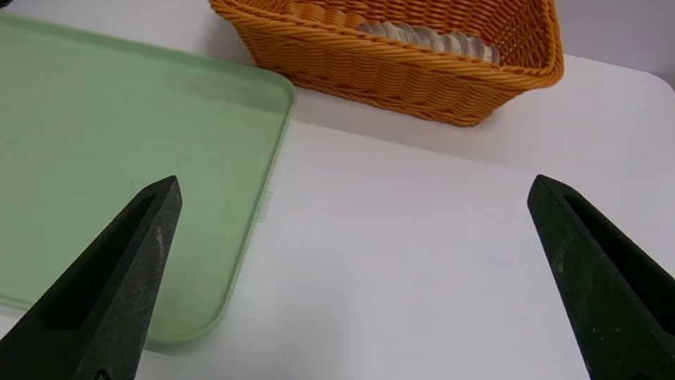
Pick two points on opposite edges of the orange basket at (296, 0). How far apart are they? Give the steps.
Actual span ≈ 26.6 cm
Opposite edges: (242, 39), (559, 39)
Span in the image = 559 − 242 = 317 px
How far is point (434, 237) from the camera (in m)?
0.36
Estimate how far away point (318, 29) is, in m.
0.35
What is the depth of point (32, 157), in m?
0.35
